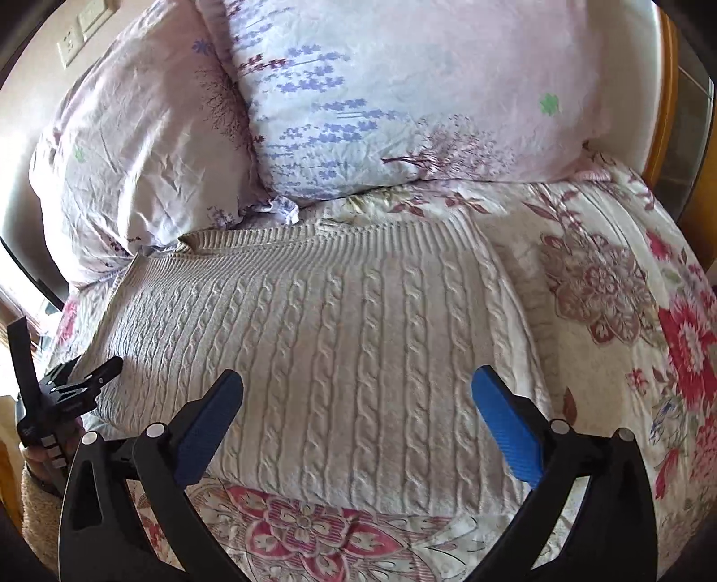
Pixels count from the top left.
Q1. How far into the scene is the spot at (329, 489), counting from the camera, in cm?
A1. Depth: 11.9 cm.

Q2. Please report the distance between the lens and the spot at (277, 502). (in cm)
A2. The camera is 13.0 cm from the spot at (277, 502).

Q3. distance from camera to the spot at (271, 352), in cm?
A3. 16.8 cm.

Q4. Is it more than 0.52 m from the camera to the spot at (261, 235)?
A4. No

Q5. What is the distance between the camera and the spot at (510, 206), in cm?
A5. Approximately 23.4 cm.

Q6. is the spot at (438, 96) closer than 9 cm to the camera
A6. No

